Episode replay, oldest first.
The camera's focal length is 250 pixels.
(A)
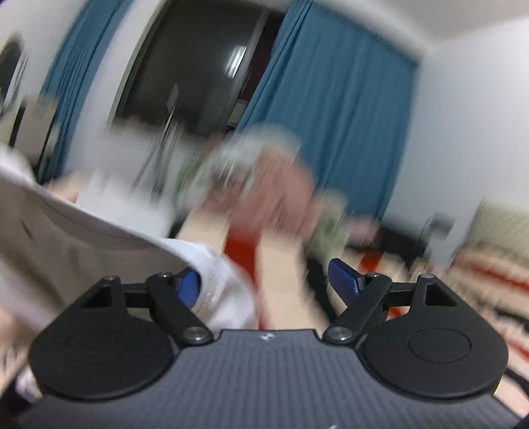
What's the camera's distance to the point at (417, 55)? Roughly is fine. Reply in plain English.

Looking through the camera, the point at (417, 55) is about 175 centimetres away.

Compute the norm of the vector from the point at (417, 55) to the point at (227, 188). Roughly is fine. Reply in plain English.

distance from the point at (417, 55) to the point at (227, 188) is roughly 222 centimetres

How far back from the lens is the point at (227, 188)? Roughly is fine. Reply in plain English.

The camera sees the point at (227, 188) at a depth of 127 centimetres.

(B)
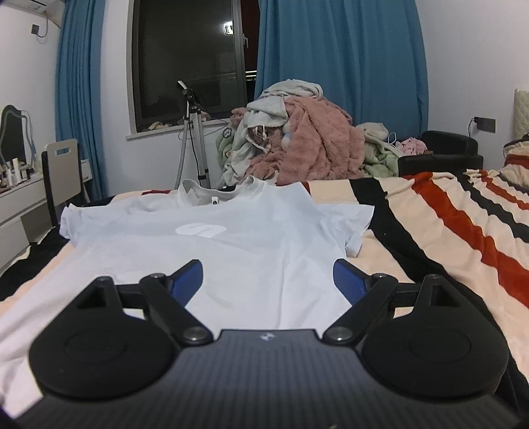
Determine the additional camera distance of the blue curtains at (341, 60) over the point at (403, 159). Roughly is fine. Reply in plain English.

The blue curtains at (341, 60) are more remote from the camera than the point at (403, 159) by 41 centimetres.

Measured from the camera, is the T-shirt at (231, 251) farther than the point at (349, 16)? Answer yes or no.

No

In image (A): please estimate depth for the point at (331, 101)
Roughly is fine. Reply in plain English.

In camera coordinates, the point at (331, 101) has a depth of 176 centimetres.

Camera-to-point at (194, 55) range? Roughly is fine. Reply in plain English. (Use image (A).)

The point at (194, 55) is at a depth of 164 centimetres.

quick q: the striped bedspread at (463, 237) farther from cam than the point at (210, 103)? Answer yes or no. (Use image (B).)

No

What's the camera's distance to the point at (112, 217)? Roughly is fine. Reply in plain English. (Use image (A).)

The camera is separated from the point at (112, 217) by 47 centimetres.

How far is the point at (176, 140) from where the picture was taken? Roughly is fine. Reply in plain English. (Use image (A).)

The distance between the lens and the point at (176, 140) is 165 centimetres.

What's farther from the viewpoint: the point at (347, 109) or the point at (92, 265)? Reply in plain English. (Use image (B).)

Of the point at (347, 109) and the point at (92, 265), the camera is farther from the point at (347, 109).

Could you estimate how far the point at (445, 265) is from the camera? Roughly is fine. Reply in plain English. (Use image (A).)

Looking through the camera, the point at (445, 265) is about 128 centimetres away.

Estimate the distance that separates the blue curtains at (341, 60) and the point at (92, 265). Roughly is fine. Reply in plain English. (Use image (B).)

Between the blue curtains at (341, 60) and the point at (92, 265), the distance is 186 centimetres.

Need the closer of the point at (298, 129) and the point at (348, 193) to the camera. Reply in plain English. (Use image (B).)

Comparing how far the point at (298, 129) and the point at (348, 193) are from the camera, the nearer is the point at (348, 193).

